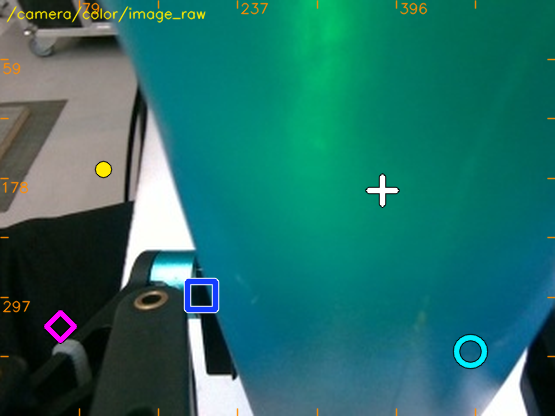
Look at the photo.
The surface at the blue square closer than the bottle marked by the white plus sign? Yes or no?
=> no
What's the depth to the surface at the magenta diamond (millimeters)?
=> ~330 mm
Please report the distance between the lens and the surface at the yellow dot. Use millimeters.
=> ~1309 mm
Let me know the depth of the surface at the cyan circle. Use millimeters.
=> ~60 mm
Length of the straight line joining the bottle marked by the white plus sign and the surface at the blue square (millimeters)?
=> ~59 mm
